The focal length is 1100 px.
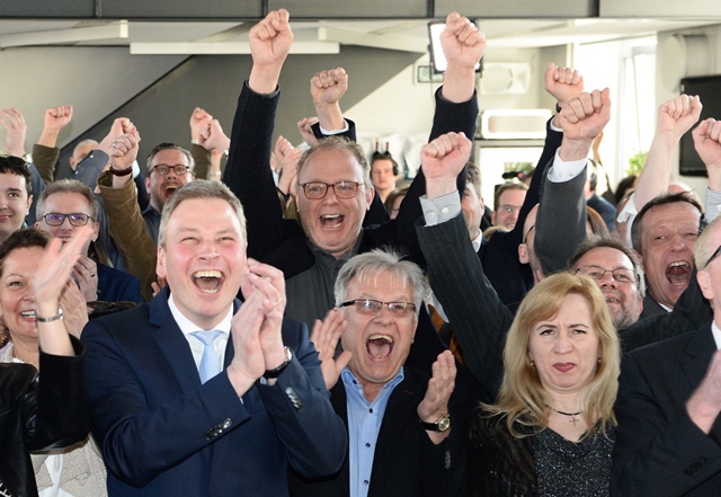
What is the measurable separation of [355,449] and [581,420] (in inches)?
23.3

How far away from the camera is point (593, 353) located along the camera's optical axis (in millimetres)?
2801

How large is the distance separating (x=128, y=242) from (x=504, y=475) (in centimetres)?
226

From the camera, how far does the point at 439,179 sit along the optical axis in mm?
3053

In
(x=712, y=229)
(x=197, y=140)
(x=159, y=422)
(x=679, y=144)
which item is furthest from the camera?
(x=679, y=144)

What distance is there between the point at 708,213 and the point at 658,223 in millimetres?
582

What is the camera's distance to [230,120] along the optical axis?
11.7 metres

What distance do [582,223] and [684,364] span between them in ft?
3.19

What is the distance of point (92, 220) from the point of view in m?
4.30

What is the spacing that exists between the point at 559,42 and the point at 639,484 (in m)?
9.37

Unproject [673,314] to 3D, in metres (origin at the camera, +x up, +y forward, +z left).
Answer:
(-0.18, 3.04, -0.87)

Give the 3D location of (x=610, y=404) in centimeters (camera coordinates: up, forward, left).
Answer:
(-39, 272, -62)

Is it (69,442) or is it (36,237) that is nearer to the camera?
(69,442)

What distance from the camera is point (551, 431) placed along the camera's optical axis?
271 cm

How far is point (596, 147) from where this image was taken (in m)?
7.95

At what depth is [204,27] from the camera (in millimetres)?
9102

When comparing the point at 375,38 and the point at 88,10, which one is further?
the point at 375,38

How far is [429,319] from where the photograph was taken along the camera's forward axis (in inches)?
131

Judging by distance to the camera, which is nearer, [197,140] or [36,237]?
[36,237]

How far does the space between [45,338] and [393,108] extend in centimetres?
1026

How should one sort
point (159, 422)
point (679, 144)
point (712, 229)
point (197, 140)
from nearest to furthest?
point (159, 422) → point (712, 229) → point (197, 140) → point (679, 144)

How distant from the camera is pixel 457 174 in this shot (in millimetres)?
3086

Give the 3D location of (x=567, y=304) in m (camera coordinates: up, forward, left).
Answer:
(-0.15, 2.83, -0.53)
